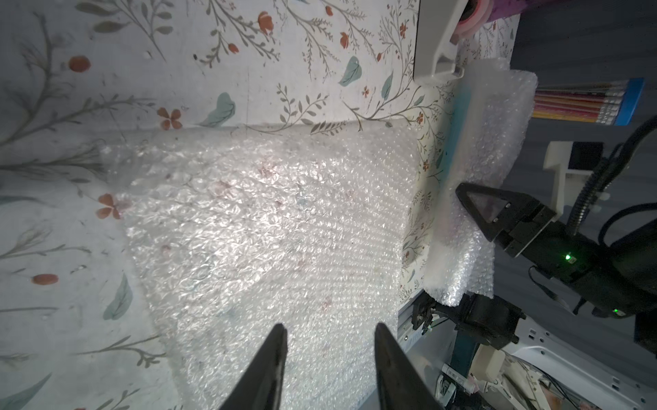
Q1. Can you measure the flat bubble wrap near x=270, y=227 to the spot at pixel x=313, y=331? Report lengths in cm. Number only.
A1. 14.3

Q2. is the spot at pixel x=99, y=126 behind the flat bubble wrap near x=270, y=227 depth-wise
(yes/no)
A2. no

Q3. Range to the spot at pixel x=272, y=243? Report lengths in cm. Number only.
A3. 19.8

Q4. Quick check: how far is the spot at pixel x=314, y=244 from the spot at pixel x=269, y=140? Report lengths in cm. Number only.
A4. 10.7

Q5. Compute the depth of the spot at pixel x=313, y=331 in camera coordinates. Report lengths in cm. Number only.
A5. 26.5

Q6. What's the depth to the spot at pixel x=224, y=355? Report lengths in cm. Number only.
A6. 19.0

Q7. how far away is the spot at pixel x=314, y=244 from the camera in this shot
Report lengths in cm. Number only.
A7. 23.4

